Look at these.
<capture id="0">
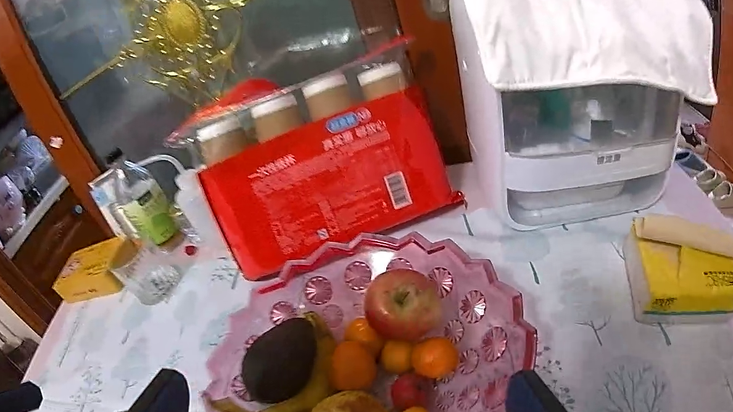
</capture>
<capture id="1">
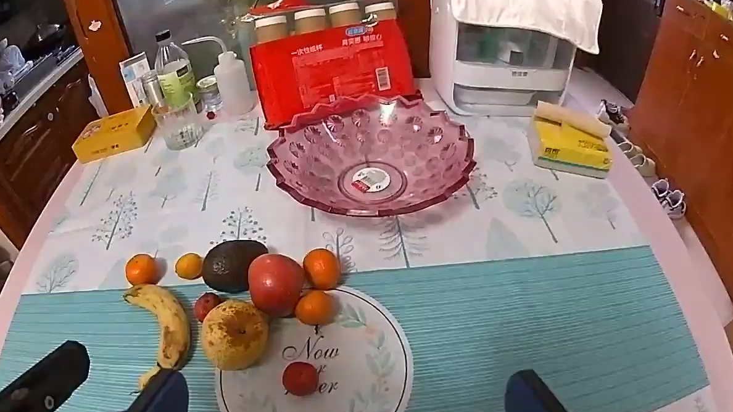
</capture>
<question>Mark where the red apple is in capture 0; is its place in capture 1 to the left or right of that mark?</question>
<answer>left</answer>
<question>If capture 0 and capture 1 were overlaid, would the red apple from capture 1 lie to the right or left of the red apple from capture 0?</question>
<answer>left</answer>
